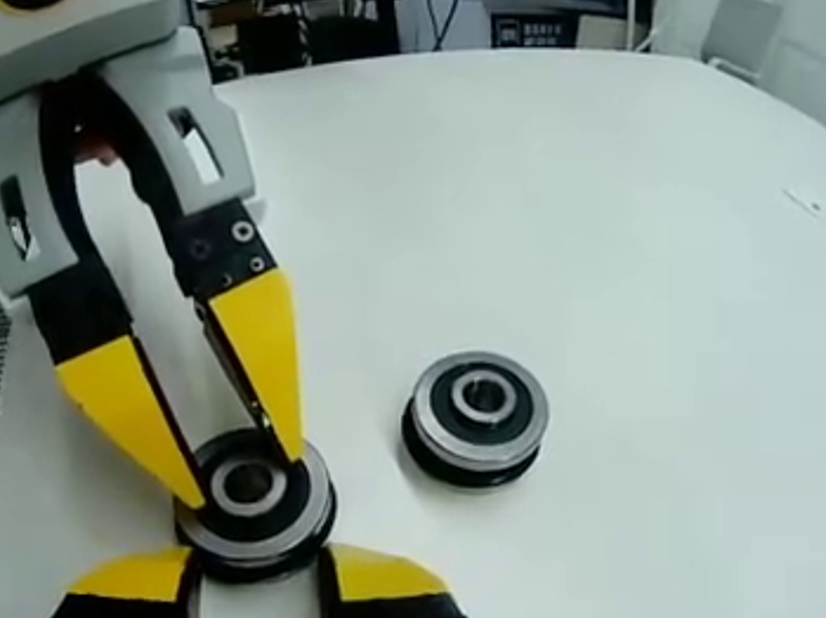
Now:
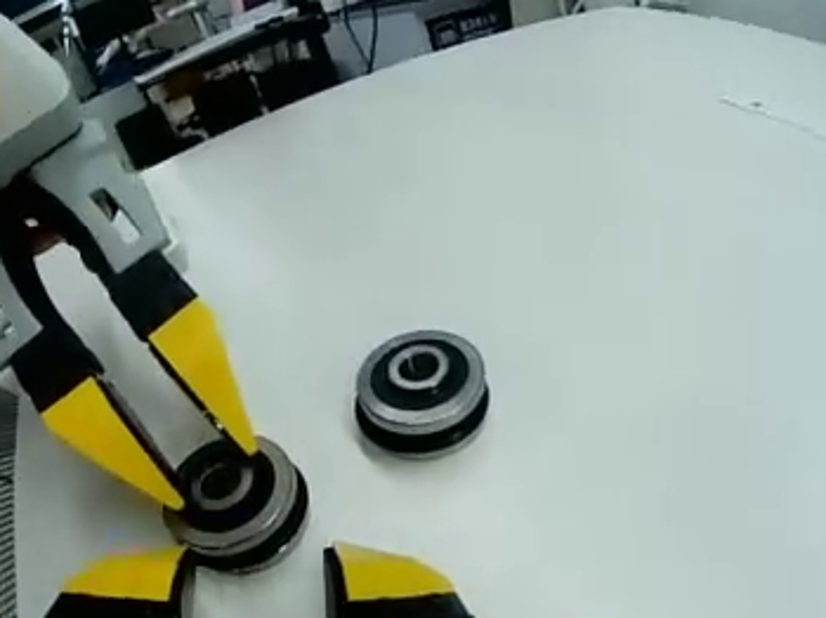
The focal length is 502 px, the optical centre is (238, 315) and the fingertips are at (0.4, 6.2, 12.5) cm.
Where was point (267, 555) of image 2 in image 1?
[285, 570]
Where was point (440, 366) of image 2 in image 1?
[506, 402]
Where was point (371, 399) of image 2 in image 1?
[427, 418]
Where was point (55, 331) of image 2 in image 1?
[89, 265]
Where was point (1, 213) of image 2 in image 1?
[54, 108]
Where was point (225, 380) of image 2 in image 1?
[288, 373]
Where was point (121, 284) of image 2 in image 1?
[186, 229]
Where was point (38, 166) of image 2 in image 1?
[114, 63]
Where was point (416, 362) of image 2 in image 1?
[482, 389]
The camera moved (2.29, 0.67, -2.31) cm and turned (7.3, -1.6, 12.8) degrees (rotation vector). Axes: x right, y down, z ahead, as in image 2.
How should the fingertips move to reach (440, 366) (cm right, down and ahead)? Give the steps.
Match in image 1: (506, 402)
Lens distortion: too large to triangulate
Depth by eye: about 14.3 cm
Right of the camera: about 6.1 cm
Down from the camera: about 1.5 cm
Offset = (right, down, depth) - fingertips = (6.1, 1.5, 14.3) - (0.4, 6.2, 12.5) = (5.7, -4.7, 1.8) cm
Between the fingers? no
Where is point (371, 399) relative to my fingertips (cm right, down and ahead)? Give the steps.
Match in image 1: (427, 418)
Lens distortion: too large to triangulate
Depth by eye: about 14.7 cm
Right of the camera: about 4.0 cm
Down from the camera: about 2.6 cm
Offset = (right, down, depth) - fingertips = (4.0, 2.6, 14.7) - (0.4, 6.2, 12.5) = (3.6, -3.6, 2.2) cm
Between the fingers? no
